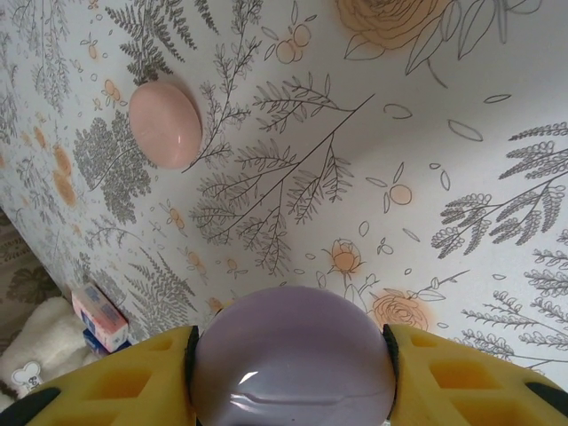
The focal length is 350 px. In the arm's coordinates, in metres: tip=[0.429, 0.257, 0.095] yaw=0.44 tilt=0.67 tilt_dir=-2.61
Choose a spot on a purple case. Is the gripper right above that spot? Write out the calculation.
Purple case: pixel (293, 368)
Spot straight below the gripper: (290, 344)
Offset right in the image ≈ 0.010 m
Offset up in the image ≈ 0.012 m (as if seen from straight overhead; perspective puts the point's pixel below the landing spot)
Image right, in the arm's axes = (cos(yaw), sin(yaw)) = (cos(0.44), sin(0.44)) = (0.905, 0.426)
Image up, in the arm's axes = (-sin(yaw), cos(yaw)) = (-0.426, 0.905)
Move = offset right * image right + offset up * image up = 0.010 * (0.905, 0.426) + 0.012 * (-0.426, 0.905) = (0.004, 0.015) m
Target = tip + move = (0.429, 0.257) + (0.004, 0.015) = (0.433, 0.272) m
Length of the move = sqrt(0.004^2 + 0.015^2) = 0.016 m
Lined up (within 0.02 m)? 0.016 < 0.02, so yes
